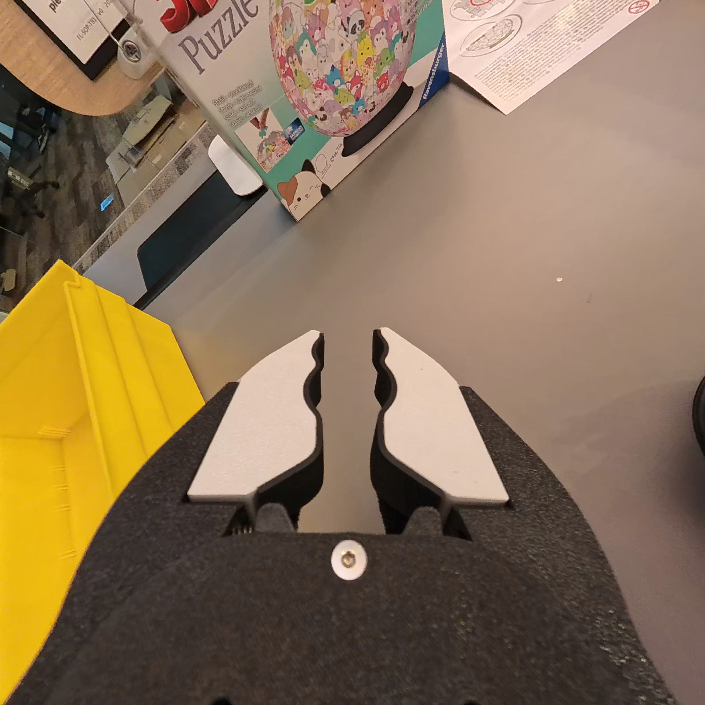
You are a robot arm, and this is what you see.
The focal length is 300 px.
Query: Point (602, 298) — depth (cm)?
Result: ~17.0 cm
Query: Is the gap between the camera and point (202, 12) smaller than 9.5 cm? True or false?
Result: false
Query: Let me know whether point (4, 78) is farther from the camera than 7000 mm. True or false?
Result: false
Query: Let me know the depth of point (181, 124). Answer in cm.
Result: ~230.6 cm
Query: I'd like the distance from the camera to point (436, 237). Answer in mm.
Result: ~228 mm
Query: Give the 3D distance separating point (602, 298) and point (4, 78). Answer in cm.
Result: ~606.9 cm
